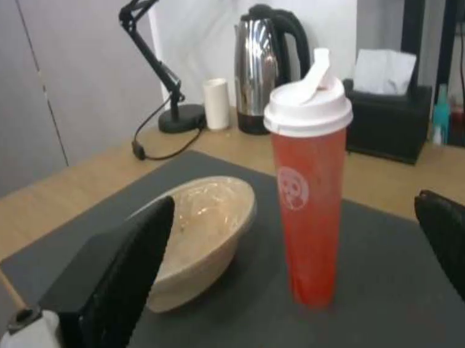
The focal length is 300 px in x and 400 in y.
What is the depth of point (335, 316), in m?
0.345
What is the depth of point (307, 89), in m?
0.296
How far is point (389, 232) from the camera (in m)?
0.449
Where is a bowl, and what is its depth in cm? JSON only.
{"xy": [214, 207], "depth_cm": 45.8}
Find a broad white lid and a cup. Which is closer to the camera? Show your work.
Broad white lid: pixel (310, 107), depth ≈ 26.8 cm
Cup: pixel (216, 101), depth ≈ 79.9 cm
Depths: 26.8 < 79.9
Closer: broad white lid
